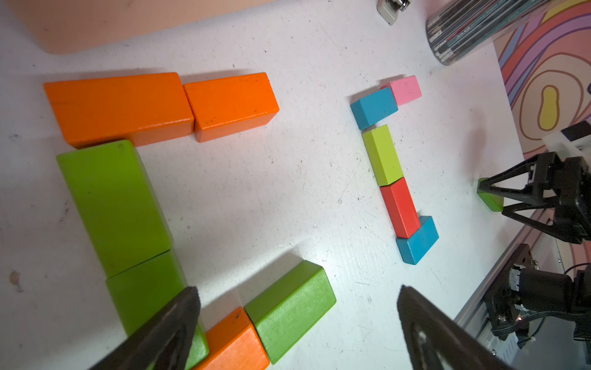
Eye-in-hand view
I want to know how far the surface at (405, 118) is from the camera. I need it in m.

0.275 meters

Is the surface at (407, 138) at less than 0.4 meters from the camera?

yep

